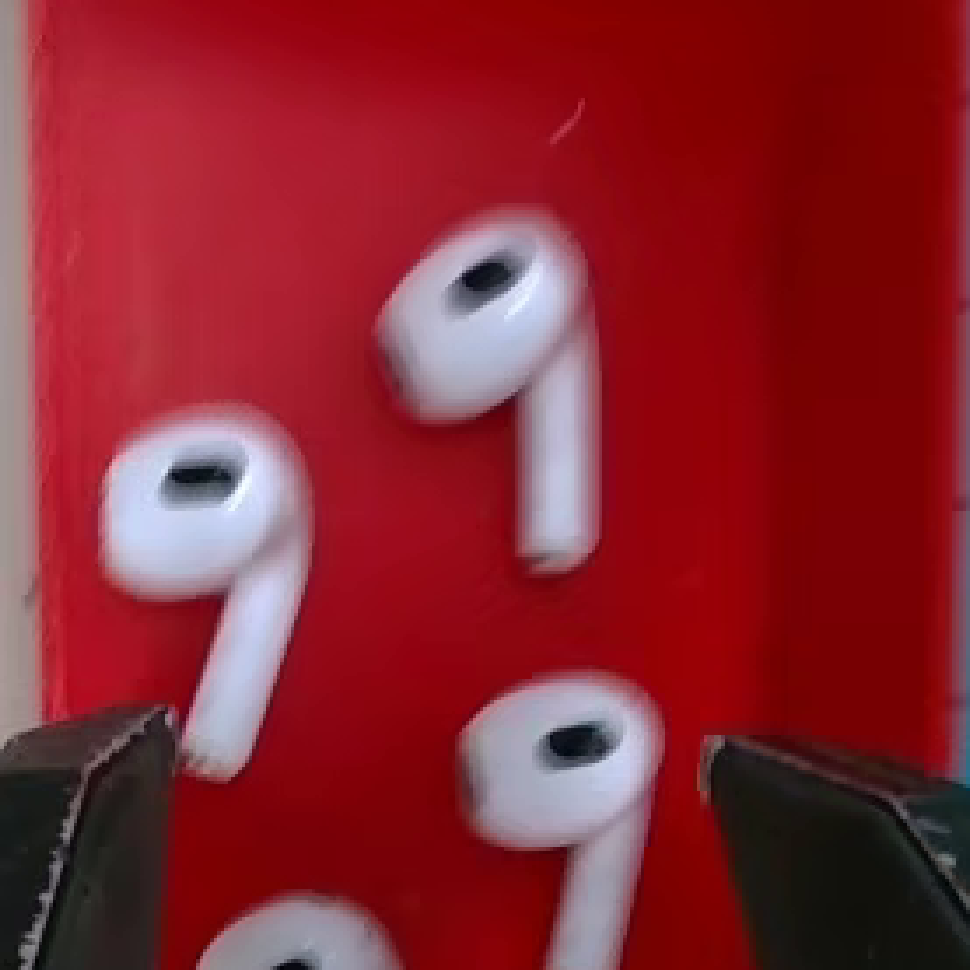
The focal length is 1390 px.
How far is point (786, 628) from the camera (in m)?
0.140
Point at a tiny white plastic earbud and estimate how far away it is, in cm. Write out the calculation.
Pixel: (485, 327)
Opposite edges: (416, 410), (595, 380)
Size in pixels = √((595 − 416)² + (410 − 380)²) = 181 px
True size ≈ 1.8 cm
Depth = focal length × true size ÷ size in pixels = 1390 × 1.8 ÷ 181 = 13.8 cm
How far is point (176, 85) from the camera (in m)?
0.128
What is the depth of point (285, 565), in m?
0.129
